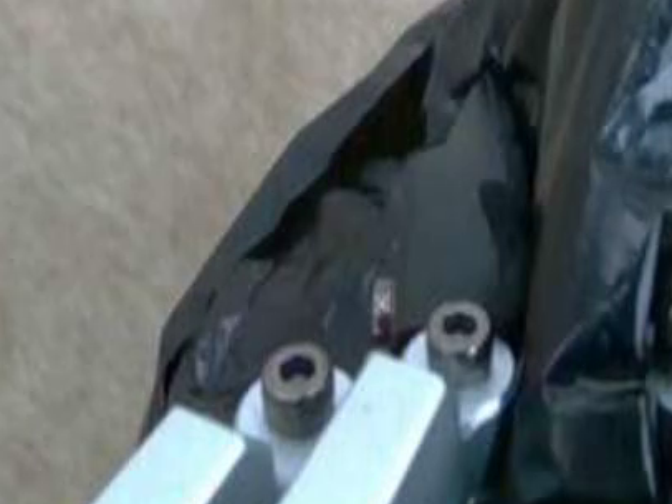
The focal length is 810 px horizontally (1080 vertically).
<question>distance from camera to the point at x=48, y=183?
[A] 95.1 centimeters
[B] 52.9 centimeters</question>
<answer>B</answer>
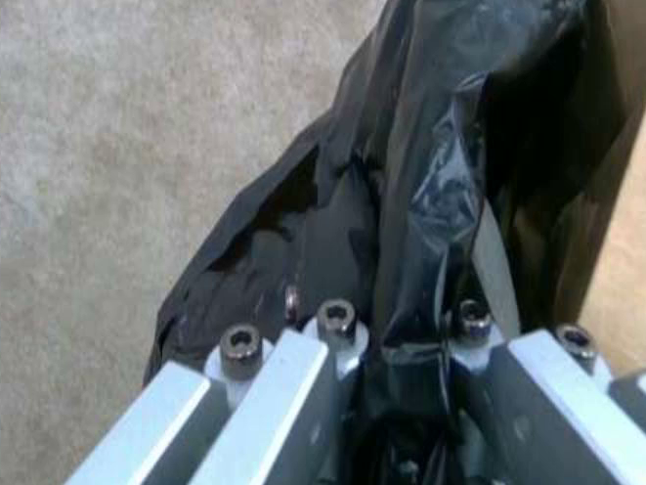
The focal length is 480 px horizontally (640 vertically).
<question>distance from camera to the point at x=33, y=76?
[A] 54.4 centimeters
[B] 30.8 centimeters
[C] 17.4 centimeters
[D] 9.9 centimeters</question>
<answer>A</answer>
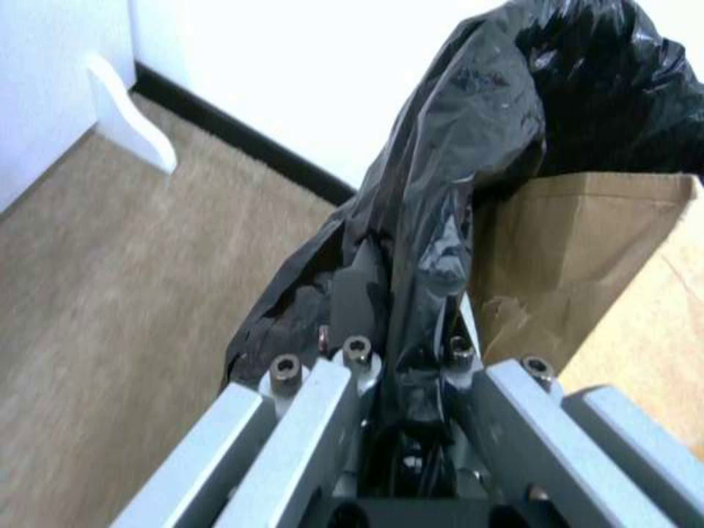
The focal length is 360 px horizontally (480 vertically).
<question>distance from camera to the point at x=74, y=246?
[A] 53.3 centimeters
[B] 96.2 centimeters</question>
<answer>A</answer>
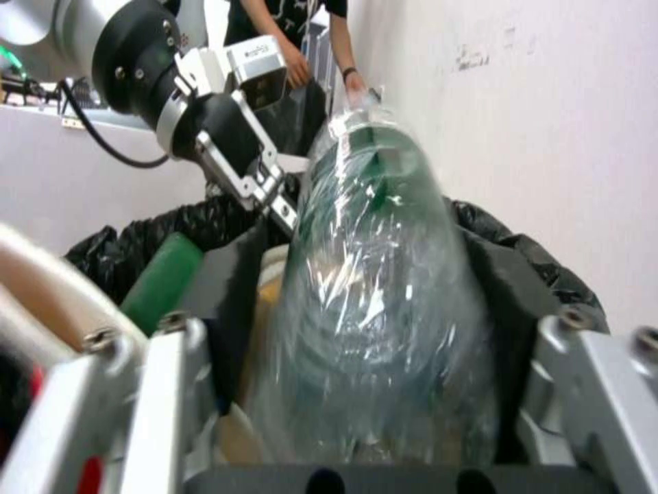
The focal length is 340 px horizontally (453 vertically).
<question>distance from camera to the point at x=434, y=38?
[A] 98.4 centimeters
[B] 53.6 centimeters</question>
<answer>A</answer>
